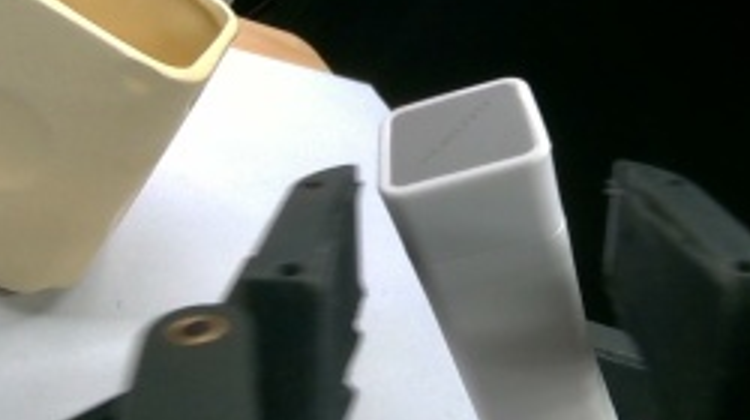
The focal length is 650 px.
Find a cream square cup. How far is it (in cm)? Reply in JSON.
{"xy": [52, 46], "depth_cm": 17.8}
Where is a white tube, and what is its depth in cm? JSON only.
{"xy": [466, 151], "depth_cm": 7.7}
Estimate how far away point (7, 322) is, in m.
0.221
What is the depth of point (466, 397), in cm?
35.7
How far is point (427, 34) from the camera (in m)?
1.518
